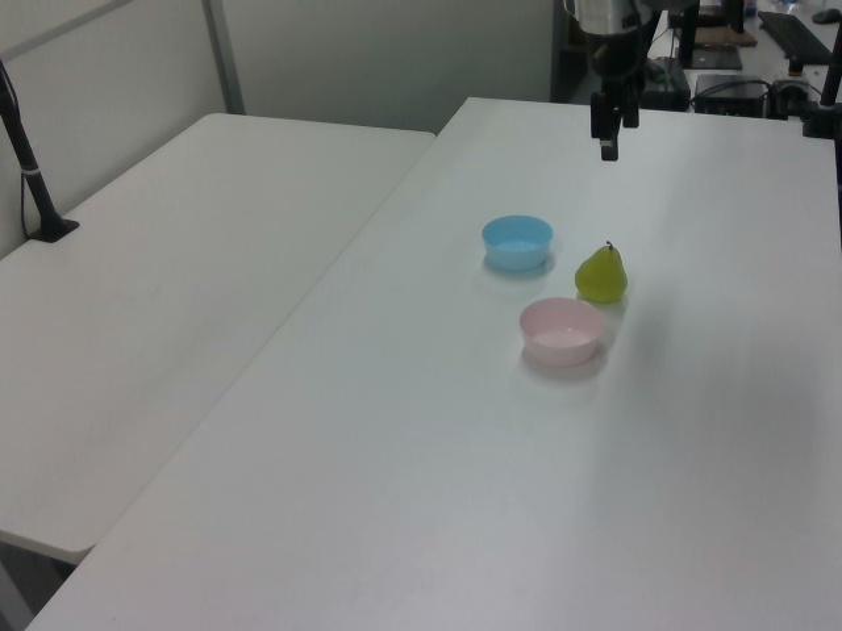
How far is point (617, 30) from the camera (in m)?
0.97
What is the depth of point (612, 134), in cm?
102.6
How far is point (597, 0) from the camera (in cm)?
95.1
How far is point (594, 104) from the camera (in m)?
1.01
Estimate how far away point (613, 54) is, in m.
0.99
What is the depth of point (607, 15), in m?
0.96
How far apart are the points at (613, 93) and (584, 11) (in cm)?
10.9
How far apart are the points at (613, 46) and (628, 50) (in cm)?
1.9
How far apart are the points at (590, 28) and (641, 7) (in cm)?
6.3
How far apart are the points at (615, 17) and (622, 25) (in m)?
0.01
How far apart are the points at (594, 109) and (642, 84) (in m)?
0.14
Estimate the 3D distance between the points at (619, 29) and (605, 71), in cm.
5.8
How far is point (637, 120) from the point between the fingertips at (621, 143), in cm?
4.7
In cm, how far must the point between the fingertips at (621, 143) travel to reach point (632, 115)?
4.9
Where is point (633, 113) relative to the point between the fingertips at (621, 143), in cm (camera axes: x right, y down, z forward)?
1.9, -4.4, 1.1
